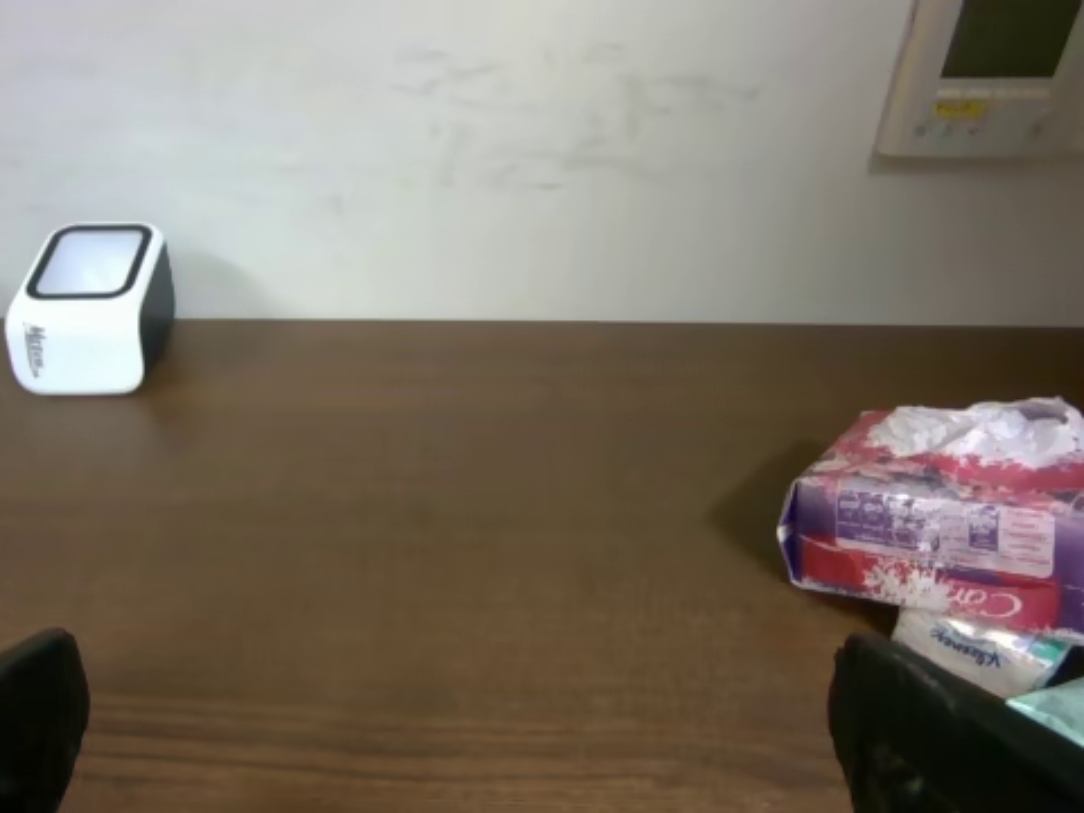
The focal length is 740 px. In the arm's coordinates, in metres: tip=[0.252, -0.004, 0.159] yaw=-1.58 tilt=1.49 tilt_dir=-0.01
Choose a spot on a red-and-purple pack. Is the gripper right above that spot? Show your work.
Red-and-purple pack: at (988, 529)
Going straight down, the gripper lands: below the picture
Error right in the picture ~ 0.204 m
Error up in the picture ~ 0.153 m
Picture right, in the arm's axes = (cos(yaw), sin(yaw)) = (cos(-1.58), sin(-1.58)) = (-0.009, -1.000)
Picture up, in the arm's axes = (-sin(yaw), cos(yaw)) = (1.000, -0.009)
Move = error right * picture right + error up * picture up = 0.204 * (-0.009, -1.000) + 0.153 * (1.000, -0.009) = (0.151, -0.205) m
Goal = tip + move = (0.252, -0.004) + (0.151, -0.205) = (0.403, -0.209) m
Length of the move = sqrt(0.151**2 + (-0.205)**2) = 0.255 m
Lined up (within 0.02 m)? 0.255 >= 0.02, so no
